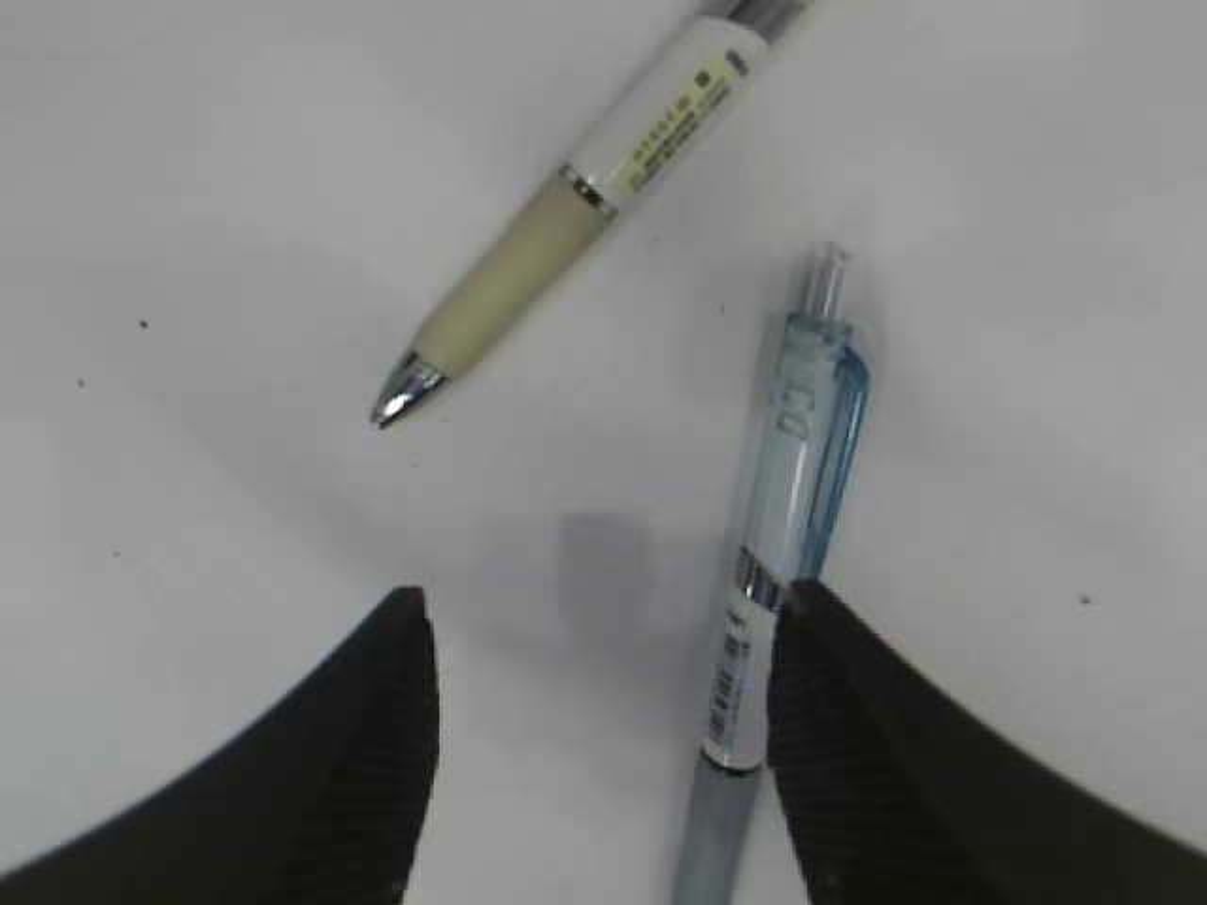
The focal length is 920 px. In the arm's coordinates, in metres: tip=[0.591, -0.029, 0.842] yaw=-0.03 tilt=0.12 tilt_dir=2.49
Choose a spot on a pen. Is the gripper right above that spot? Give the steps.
Pen: pixel (689, 89)
Where the gripper would land: (619, 463)
Gap right in the picture ~ 0.011 m
Gap up in the picture ~ 0.063 m
Picture right, in the arm's axes = (cos(yaw), sin(yaw)) = (cos(-0.03), sin(-0.03)) = (1.000, -0.030)
Picture up, in the arm's axes = (-sin(yaw), cos(yaw)) = (0.030, 1.000)
Move = gap right * picture right + gap up * picture up = 0.011 * (1.000, -0.030) + 0.063 * (0.030, 1.000) = (0.013, 0.063) m
Goal = tip + move = (0.591, -0.029) + (0.013, 0.063) = (0.604, 0.034) m
Distance to move = sqrt(0.013**2 + 0.063**2) = 0.064 m
Lined up (within 0.02 m)? 0.064 >= 0.02, so no
